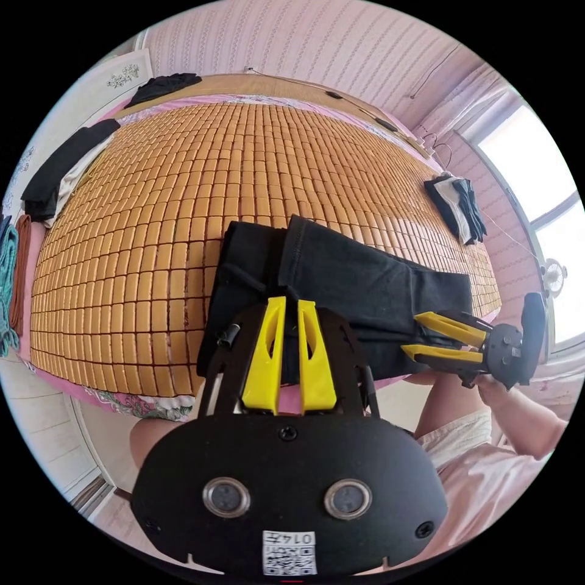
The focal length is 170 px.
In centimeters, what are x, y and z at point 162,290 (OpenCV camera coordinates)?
(-18.1, -1.0, 19.5)

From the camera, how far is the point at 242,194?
263 mm

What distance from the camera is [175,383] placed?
17.3cm

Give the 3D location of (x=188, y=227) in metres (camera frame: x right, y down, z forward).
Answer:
(-0.163, -0.108, 0.222)

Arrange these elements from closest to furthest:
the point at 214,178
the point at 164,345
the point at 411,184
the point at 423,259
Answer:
the point at 164,345
the point at 214,178
the point at 423,259
the point at 411,184

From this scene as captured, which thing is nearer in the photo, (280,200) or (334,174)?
(280,200)

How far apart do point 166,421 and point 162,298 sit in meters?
0.19

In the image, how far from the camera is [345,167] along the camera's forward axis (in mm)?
370

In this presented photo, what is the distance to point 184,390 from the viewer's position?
0.17 m

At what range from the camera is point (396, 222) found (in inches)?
14.00

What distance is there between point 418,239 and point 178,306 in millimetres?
536

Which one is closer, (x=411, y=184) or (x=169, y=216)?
(x=169, y=216)

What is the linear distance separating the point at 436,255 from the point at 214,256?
0.55 metres

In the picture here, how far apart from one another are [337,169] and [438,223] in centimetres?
41.2

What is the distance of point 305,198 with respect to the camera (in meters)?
0.30

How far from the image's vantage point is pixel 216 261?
226mm

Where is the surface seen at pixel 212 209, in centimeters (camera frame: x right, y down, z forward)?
(-13.3, -14.4, 24.0)

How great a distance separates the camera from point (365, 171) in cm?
39.1

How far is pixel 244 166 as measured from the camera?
0.29 metres

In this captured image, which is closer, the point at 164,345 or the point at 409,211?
the point at 164,345

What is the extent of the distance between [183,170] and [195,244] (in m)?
0.20

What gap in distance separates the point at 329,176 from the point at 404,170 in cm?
43.9

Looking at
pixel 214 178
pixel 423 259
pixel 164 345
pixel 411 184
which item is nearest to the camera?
pixel 164 345
